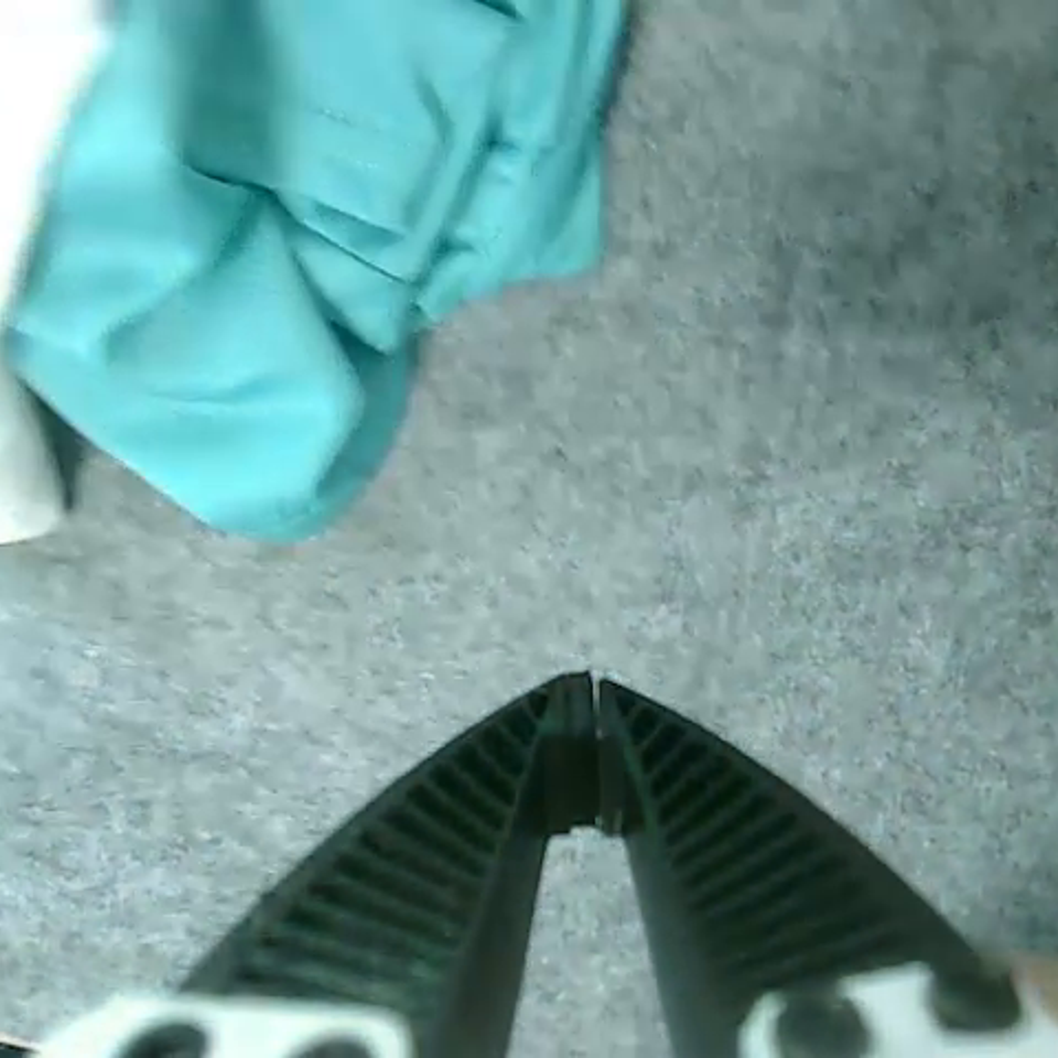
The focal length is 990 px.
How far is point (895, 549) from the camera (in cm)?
22.6
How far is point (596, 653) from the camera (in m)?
0.24
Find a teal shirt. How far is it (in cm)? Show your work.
Position in the image: (283, 243)
Opposite edges: (27, 270), (583, 270)
Apparent span = 583 - 27 = 556 px
Physical span: about 10.4 cm
Depth = focal length * physical span / apparent span = 990 * 10.4 / 556 = 18.5 cm
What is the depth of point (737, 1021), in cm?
7.7
